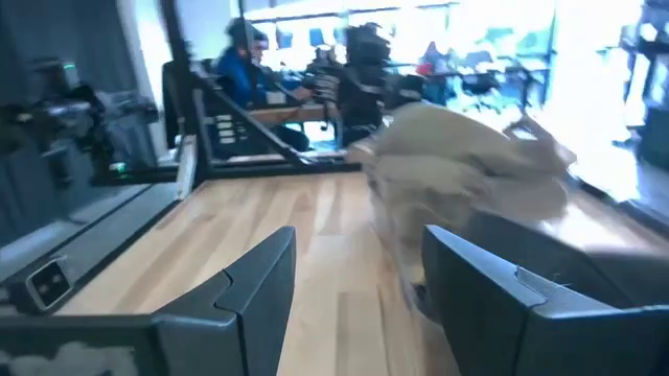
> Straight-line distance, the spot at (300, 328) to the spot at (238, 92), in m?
1.901 m
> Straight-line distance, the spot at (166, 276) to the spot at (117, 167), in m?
0.514 m
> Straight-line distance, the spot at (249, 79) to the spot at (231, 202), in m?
1.527 m
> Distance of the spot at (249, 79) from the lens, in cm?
198.8 cm
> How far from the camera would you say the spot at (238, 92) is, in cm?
201.0 cm
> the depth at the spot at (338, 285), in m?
0.386 m
